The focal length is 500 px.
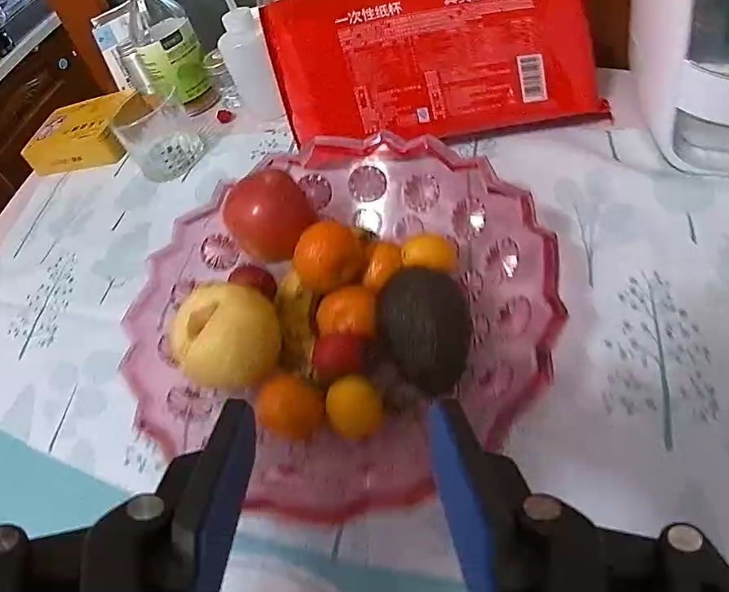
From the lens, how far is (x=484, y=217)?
32.3 cm

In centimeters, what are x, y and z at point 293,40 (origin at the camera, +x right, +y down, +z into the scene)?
(-5.7, -21.0, 36.9)

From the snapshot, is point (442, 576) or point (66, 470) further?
point (66, 470)

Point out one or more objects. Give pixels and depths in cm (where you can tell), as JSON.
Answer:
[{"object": "yellow pear", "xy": [226, 333], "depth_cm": 27.4}, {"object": "pink glass fruit plate", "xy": [511, 242]}, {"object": "dark avocado", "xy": [423, 329], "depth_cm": 27.3}, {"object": "red apple", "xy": [267, 214], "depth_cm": 31.7}]

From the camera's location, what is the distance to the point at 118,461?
327mm

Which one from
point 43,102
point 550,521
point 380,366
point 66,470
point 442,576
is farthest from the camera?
point 43,102

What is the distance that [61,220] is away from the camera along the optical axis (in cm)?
52.0

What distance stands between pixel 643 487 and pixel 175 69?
1.989ft

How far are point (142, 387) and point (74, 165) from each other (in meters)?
0.452

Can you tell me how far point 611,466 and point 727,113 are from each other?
0.271m

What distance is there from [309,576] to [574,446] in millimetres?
176

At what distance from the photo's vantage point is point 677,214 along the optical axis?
0.345 metres

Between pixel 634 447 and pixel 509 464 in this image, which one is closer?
pixel 509 464

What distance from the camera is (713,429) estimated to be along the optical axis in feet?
0.828

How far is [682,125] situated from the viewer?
1.067 feet

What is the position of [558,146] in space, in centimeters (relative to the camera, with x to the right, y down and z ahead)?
(17.7, -13.4, 41.3)

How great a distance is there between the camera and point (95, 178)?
0.553 meters

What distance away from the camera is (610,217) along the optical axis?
0.360 m
